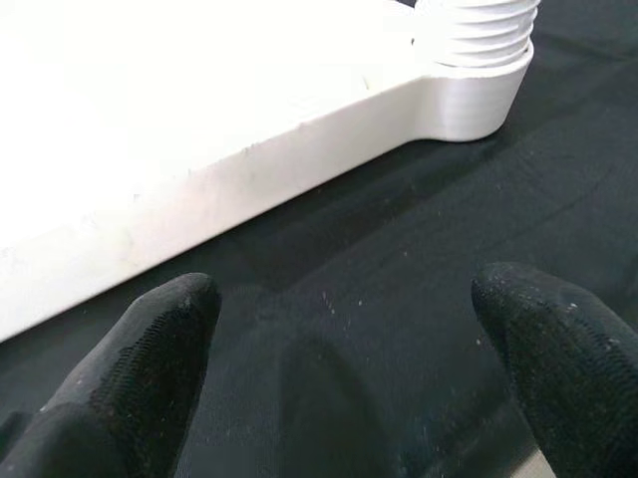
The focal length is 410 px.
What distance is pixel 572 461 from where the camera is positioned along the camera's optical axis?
0.217ft

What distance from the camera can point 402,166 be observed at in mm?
208

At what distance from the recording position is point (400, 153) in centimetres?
21.5

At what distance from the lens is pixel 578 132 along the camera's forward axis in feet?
0.738

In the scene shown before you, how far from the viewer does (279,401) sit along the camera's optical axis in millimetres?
130

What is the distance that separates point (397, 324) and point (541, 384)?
0.257 feet

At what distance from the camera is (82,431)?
5.5 centimetres

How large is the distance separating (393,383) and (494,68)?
5.87 inches

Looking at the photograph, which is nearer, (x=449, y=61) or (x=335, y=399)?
(x=335, y=399)

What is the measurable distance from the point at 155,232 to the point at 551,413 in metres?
0.137

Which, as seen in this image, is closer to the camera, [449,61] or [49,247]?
[49,247]

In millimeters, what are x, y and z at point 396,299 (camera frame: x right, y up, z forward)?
(28, -24, 157)

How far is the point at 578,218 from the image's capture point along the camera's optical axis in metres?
0.183

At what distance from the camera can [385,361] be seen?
0.142 m

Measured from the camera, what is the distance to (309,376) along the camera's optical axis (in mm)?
137

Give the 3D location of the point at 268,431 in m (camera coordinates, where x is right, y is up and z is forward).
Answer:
(-0.018, -0.061, 0.125)

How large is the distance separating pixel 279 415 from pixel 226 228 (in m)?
0.082

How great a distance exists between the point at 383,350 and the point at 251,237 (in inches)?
2.94

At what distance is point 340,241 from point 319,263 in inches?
0.59

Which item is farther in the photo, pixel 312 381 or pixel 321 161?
pixel 321 161

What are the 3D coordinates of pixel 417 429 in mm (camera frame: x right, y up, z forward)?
(29, -62, 128)
